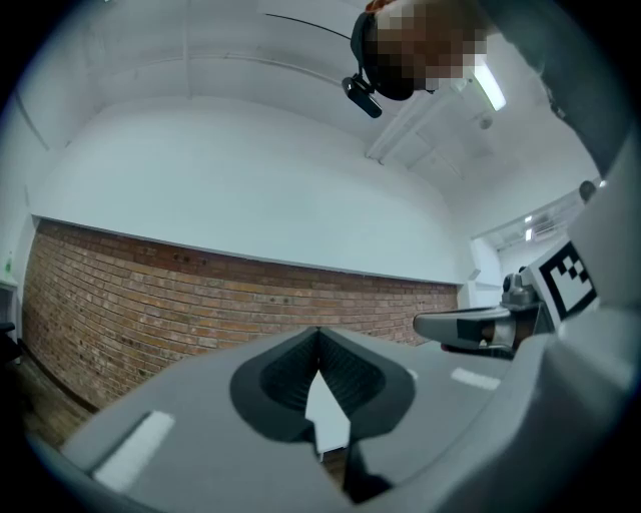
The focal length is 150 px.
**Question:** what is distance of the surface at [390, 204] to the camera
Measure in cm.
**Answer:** 136.7 cm

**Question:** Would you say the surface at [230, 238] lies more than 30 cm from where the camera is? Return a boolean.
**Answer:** true

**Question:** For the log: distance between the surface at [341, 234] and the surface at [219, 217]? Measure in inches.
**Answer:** 30.0 in

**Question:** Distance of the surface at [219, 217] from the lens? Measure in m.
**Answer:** 0.743 m

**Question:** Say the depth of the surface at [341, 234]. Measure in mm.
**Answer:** 1026 mm

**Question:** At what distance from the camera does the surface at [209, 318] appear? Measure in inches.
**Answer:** 27.8 in

